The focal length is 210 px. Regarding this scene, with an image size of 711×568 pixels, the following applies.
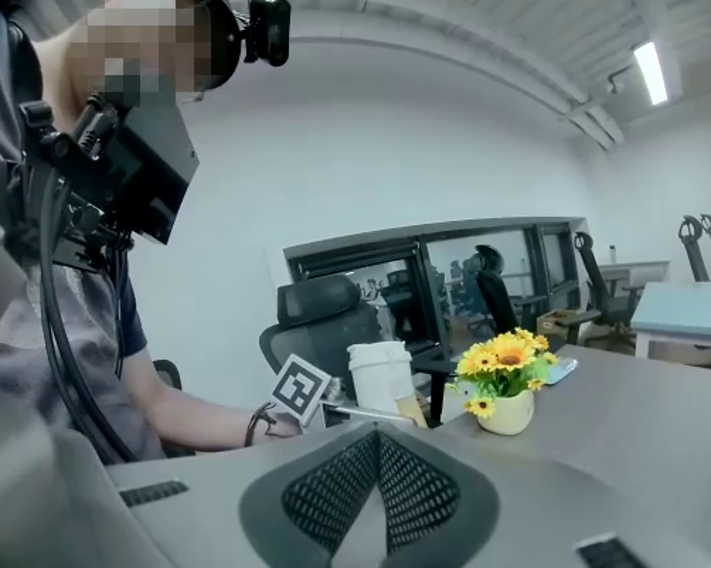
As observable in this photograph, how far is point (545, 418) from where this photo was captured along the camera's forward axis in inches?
10.25

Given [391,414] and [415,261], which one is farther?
[415,261]

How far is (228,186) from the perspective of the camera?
1.075 meters

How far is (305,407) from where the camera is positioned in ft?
0.739

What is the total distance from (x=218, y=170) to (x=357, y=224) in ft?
2.829

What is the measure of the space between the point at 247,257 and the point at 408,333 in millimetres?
1208

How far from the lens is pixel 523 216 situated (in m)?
1.536

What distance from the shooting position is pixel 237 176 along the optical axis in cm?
108.7

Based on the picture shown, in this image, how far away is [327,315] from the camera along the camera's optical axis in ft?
2.865

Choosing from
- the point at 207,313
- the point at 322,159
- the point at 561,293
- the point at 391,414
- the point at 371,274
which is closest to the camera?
the point at 391,414

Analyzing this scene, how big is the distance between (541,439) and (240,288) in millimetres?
1255

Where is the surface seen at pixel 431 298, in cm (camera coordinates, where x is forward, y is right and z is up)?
(151.6, 56.4, -9.9)

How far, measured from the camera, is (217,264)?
1.033 m

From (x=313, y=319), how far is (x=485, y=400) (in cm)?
69.2

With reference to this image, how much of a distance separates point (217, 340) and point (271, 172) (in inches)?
37.57

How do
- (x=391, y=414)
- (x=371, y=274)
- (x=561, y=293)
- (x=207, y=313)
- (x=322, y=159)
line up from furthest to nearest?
(x=561, y=293), (x=371, y=274), (x=322, y=159), (x=207, y=313), (x=391, y=414)

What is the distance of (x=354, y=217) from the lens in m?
1.203

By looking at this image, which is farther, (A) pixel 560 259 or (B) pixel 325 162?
(A) pixel 560 259

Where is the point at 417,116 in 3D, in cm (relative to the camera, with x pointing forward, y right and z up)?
(135.6, 42.2, 126.1)

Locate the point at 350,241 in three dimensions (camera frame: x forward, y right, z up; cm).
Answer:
(127.1, -3.1, 25.4)

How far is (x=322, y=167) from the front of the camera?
1188 mm

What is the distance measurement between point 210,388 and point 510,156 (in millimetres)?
2904
